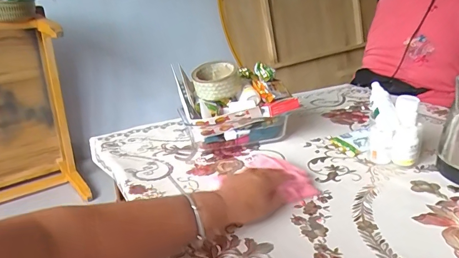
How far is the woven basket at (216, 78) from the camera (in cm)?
70.9
